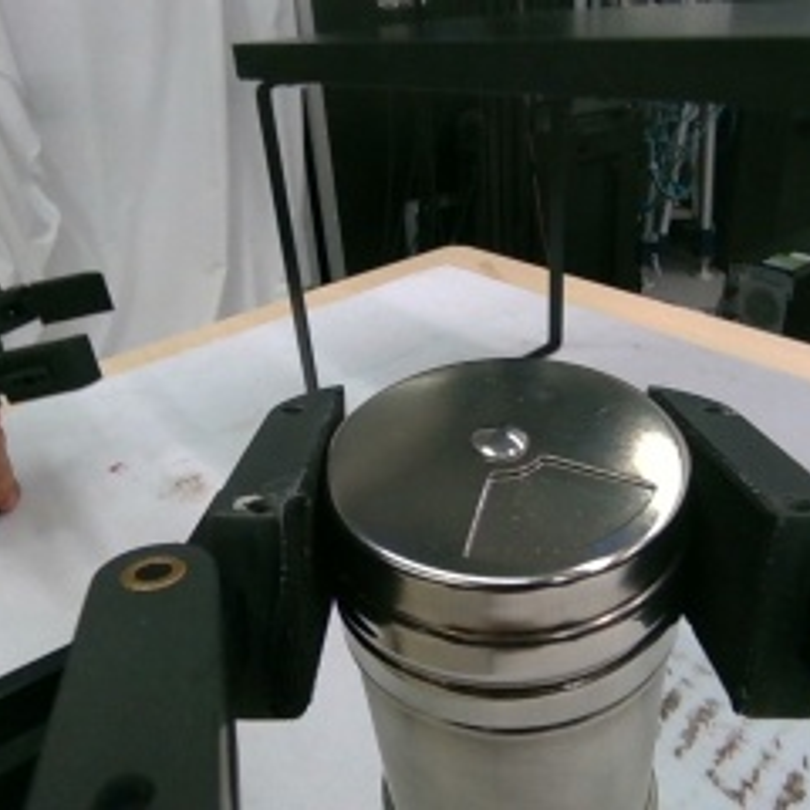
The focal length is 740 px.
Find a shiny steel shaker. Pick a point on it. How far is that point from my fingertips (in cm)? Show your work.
Where the fingertips would meet: at (486, 445), depth: about 11.2 cm
Shiny steel shaker: at (511, 460), depth: about 8.3 cm
Forward = object depth - fingertip depth = 8.3 - 11.2 = -2.9 cm
Right of the fingertips: about 0.1 cm
Down from the fingertips: about 0.0 cm
Straight-line distance = sqrt(forward^2 + right^2 + down^2) = sqrt((-2.9)^2 + 0.1^2 + 0.0^2) = 2.9 cm
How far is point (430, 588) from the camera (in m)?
0.069
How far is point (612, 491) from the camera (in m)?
0.078
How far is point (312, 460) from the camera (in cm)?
8.4
